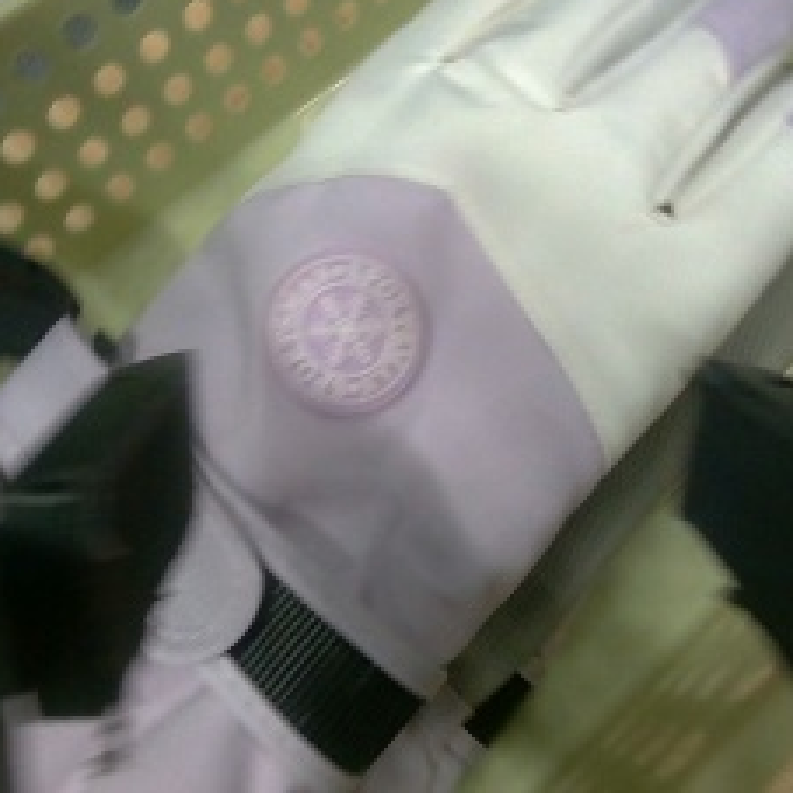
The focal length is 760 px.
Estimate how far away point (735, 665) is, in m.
0.127
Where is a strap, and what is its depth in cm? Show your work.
Position in the image: (344, 703)
Edge pixels: (252, 626), (388, 741)
Apparent size = sqrt((388 - 252)^2 + (741 - 626)^2) = 178 px
Real size ≈ 2.8 cm
Distance = focal length * real size / apparent size = 760 * 2.8 / 178 = 12.0 cm
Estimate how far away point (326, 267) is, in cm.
13.9
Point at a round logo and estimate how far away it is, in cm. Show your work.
Position in the image: (344, 309)
Edge pixels: (345, 256), (345, 410)
Apparent size = 410 - 256 = 154 px
Real size ≈ 2.8 cm
Distance = focal length * real size / apparent size = 760 * 2.8 / 154 = 13.8 cm
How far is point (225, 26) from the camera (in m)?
0.216
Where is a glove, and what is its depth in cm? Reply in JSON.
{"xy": [466, 288], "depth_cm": 14.2}
